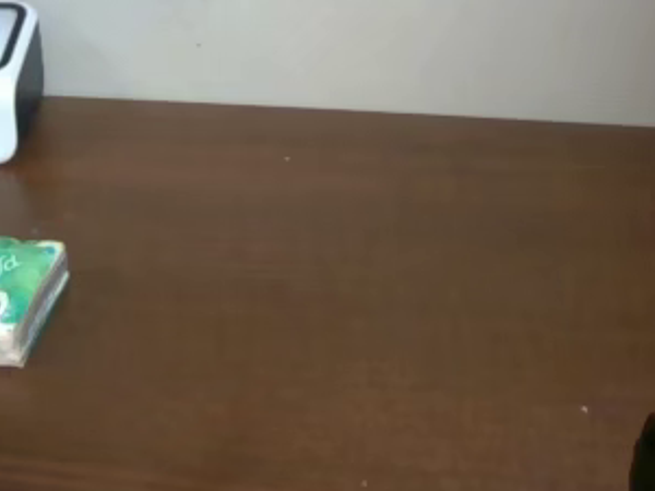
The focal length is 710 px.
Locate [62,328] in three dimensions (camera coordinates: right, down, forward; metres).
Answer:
(-0.138, 0.043, 0.363)

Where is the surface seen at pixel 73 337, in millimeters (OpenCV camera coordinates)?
(-130, 47, 357)

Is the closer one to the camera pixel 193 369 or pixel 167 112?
pixel 193 369

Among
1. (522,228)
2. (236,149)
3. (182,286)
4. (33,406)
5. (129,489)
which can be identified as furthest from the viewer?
(236,149)

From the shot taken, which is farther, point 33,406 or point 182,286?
point 182,286

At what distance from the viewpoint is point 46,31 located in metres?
0.579

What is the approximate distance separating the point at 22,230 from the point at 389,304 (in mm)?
231

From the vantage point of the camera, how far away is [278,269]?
0.421 m

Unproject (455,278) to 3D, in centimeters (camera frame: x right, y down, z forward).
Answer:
(7.4, 1.8, 42.8)

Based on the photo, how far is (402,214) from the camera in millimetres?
484

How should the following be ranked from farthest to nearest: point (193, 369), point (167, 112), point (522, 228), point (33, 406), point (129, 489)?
1. point (167, 112)
2. point (522, 228)
3. point (193, 369)
4. point (33, 406)
5. point (129, 489)

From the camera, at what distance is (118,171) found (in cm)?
50.6

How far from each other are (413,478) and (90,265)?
8.65 inches

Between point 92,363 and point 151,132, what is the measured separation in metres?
0.266

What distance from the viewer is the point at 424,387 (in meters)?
0.352

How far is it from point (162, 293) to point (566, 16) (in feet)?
1.339

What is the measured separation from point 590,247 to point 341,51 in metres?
0.261

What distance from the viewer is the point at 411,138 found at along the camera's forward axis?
23.20 inches

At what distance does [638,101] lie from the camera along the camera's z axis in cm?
63.0

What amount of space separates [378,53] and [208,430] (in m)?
0.387

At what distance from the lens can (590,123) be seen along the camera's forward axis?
0.640m

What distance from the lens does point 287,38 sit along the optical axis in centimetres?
59.0

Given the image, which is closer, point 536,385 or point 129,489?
point 129,489
